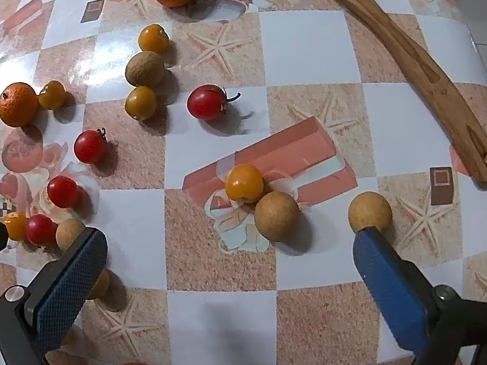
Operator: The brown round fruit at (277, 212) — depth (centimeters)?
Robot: The camera is 15 cm from the brown round fruit at (277, 212).
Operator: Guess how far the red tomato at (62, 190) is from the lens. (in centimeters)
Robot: The red tomato at (62, 190) sits about 16 cm away.
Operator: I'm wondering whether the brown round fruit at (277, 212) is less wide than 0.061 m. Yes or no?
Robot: yes
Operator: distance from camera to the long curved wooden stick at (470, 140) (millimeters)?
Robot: 150 mm or so.
